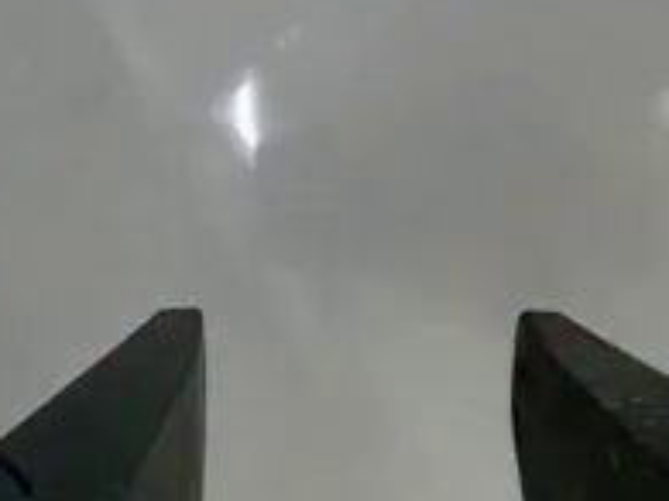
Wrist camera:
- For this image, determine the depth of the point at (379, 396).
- The depth is 281 mm.
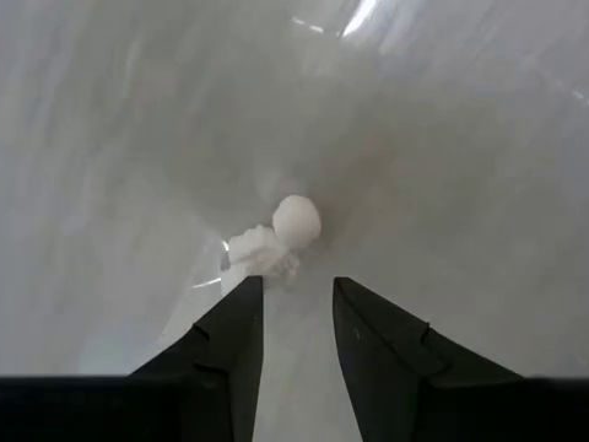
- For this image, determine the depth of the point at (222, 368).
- The depth is 59 mm.
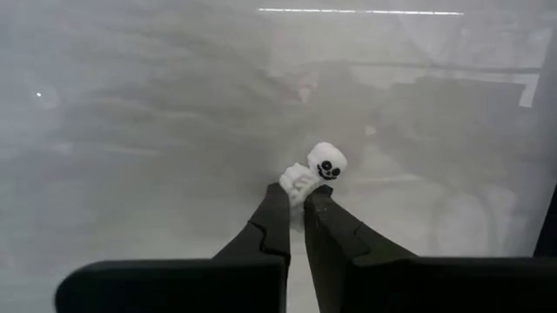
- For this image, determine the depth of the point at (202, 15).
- The depth is 77 mm.
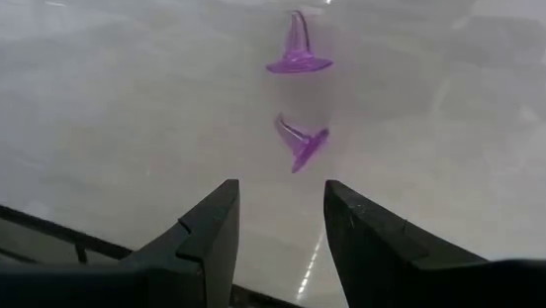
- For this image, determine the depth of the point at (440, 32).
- The depth is 106 mm.
